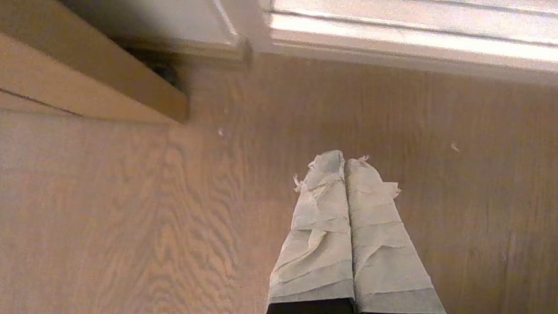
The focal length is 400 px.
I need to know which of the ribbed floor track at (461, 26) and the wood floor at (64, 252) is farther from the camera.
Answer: The wood floor
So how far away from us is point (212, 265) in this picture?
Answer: Approximately 58.9 cm
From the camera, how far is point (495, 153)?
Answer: Approximately 56.4 cm
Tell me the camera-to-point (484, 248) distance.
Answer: Approximately 55.3 cm
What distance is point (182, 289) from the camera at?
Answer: Approximately 59.0 cm
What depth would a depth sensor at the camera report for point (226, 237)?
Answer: Approximately 59.0 cm
